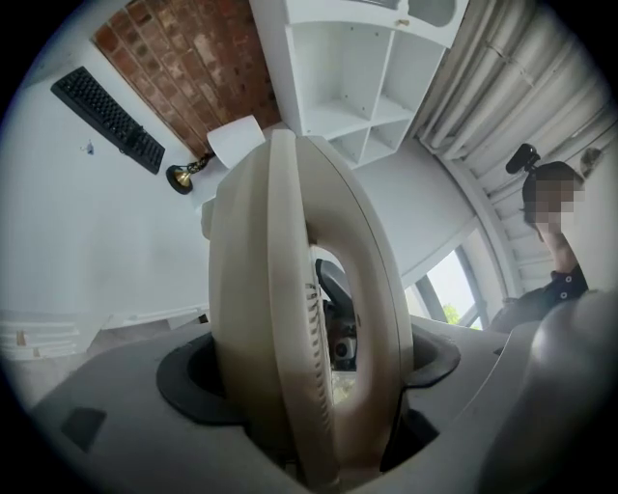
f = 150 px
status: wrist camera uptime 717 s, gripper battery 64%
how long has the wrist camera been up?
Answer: 717 s
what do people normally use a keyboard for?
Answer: typing on a computer
Between pixel x=181, y=204 and pixel x=275, y=213, which is further from where the shot was taken?
Answer: pixel x=181, y=204
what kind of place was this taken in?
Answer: a bright indoor room
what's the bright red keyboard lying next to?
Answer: the keyboard is actually black, and it's lying next to the brick-patterned area.
